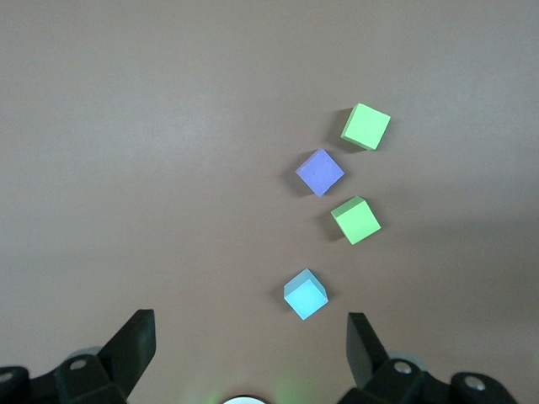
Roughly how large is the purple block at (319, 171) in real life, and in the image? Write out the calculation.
Actual span ≈ 6.2 cm
Endpoints: (307, 184), (332, 159)
Apparent span = √((332 − 307)² + (184 − 159)²) = 35 px
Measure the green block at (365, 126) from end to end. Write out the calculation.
Actual span ≈ 6.3 cm
Endpoints: (357, 144), (373, 109)
Apparent span = √((373 − 357)² + (144 − 109)²) = 38 px
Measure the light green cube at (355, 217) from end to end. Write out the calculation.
Actual span ≈ 7.2 cm
Endpoints: (346, 203), (366, 236)
Apparent span = √((366 − 346)² + (236 − 203)²) = 39 px
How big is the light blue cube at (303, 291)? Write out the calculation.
Actual span ≈ 7.7 cm
Endpoints: (292, 278), (318, 310)
Apparent span = √((318 − 292)² + (310 − 278)²) = 41 px
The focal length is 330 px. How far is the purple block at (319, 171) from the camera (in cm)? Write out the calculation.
Depth = focal length × actual span / apparent span = 330 × 6.2 / 35 = 58.5 cm
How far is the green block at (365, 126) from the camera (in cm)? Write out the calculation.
Depth = focal length × actual span / apparent span = 330 × 6.3 / 38 = 54.7 cm
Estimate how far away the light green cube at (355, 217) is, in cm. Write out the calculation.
Depth = focal length × actual span / apparent span = 330 × 7.2 / 39 = 60.9 cm
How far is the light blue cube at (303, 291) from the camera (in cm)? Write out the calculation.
Depth = focal length × actual span / apparent span = 330 × 7.7 / 41 = 62.0 cm
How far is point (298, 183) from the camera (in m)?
0.638
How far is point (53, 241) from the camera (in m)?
0.669
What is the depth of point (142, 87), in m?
0.615
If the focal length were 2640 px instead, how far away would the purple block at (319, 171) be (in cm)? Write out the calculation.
Depth = focal length × actual span / apparent span = 2640 × 6.2 / 35 = 467.7 cm
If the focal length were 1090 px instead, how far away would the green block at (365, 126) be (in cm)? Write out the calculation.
Depth = focal length × actual span / apparent span = 1090 × 6.3 / 38 = 180.7 cm
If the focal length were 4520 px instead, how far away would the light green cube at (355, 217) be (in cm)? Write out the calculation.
Depth = focal length × actual span / apparent span = 4520 × 7.2 / 39 = 834.5 cm
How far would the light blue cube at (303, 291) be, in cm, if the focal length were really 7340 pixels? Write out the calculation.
Depth = focal length × actual span / apparent span = 7340 × 7.7 / 41 = 1378.5 cm
